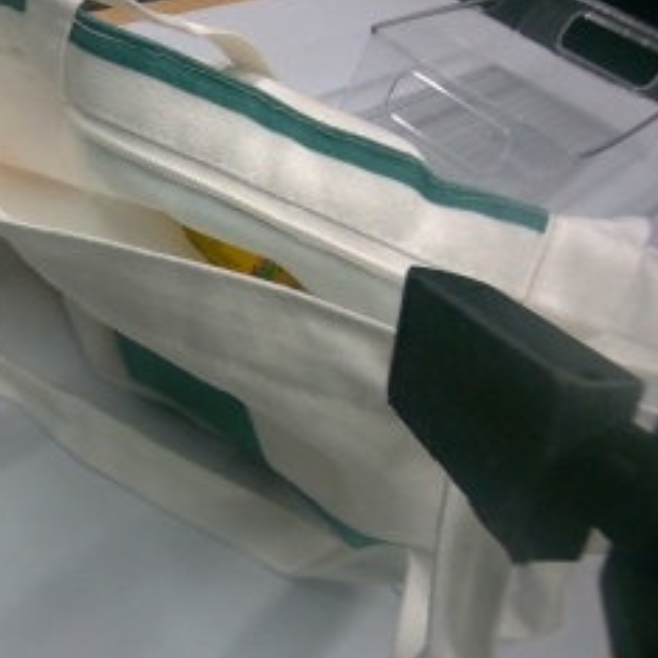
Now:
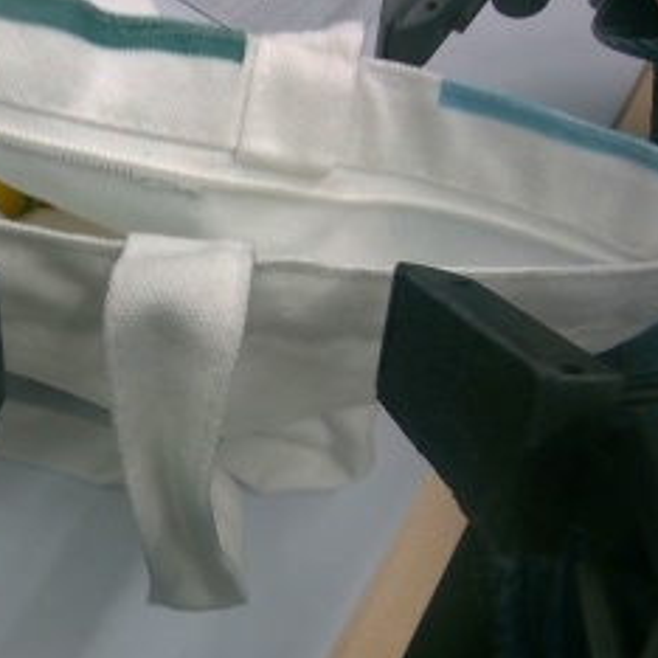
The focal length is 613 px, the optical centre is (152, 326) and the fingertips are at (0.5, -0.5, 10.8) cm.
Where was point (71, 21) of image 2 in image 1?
[415, 179]
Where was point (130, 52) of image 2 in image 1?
[454, 209]
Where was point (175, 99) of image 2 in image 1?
[485, 251]
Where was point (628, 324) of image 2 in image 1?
out of view
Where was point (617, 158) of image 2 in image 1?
out of view
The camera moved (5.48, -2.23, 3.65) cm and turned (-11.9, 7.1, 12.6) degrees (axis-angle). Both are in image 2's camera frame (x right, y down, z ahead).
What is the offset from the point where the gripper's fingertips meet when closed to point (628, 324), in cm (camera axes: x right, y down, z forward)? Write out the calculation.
Same point in image 1: out of view, so can't triangulate
Depth ≈ 13.9 cm
Right of the camera = (x - centre x) · depth / focal length = (628 - 152) · 13.9 / 613 = 10.8 cm
Down from the camera = (y - centre y) · depth / focal length = (324 - 326) · 13.9 / 613 = 0.0 cm
Offset = (right, down, depth) - fingertips = (10.8, 0.0, 13.9) - (0.5, -0.5, 10.8) = (10.3, 0.5, 3.1) cm
Between the fingers? no
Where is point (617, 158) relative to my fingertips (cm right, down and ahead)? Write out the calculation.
Same point in image 1: out of view, so can't triangulate
Depth ≈ 14.3 cm
Right of the camera ≈ 11.0 cm
Down from the camera ≈ -4.0 cm
Offset = (right, down, depth) - fingertips = (11.0, -4.0, 14.3) - (0.5, -0.5, 10.8) = (10.5, -3.5, 3.5) cm
Between the fingers? no
